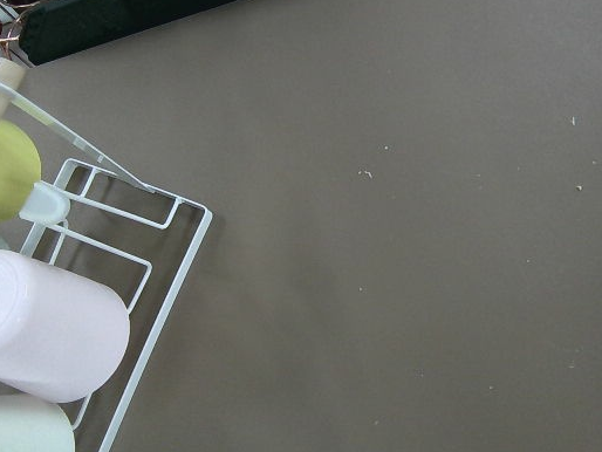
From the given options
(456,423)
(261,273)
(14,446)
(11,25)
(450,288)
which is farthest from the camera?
(11,25)

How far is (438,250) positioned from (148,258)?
22.7 cm

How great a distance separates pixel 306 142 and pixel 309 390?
194 mm

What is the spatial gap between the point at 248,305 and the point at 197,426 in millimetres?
95

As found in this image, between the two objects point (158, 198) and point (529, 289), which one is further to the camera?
point (158, 198)

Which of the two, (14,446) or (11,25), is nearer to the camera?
(14,446)

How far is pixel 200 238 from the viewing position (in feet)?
1.429

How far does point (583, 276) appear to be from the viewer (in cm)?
38.4

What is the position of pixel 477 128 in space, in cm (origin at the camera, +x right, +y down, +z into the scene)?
(13.9, -7.7, 42.5)

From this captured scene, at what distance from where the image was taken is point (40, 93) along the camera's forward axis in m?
0.497

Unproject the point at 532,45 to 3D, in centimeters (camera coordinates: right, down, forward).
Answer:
(18.8, -14.7, 43.5)

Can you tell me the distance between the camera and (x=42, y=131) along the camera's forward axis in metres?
0.486

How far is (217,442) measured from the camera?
1.297ft

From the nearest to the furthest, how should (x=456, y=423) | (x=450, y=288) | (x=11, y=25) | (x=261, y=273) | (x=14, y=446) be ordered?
(x=14, y=446) → (x=456, y=423) → (x=450, y=288) → (x=261, y=273) → (x=11, y=25)

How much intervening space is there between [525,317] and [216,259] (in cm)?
23.6

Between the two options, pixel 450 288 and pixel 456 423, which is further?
pixel 450 288

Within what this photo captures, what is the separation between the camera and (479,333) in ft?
1.265

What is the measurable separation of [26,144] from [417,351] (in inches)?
12.00

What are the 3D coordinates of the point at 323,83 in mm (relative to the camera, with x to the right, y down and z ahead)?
(19, -119, 455)

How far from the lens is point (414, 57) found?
1.473 ft

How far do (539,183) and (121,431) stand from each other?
363 mm

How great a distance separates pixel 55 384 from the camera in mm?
307

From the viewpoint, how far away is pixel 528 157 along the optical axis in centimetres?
41.2
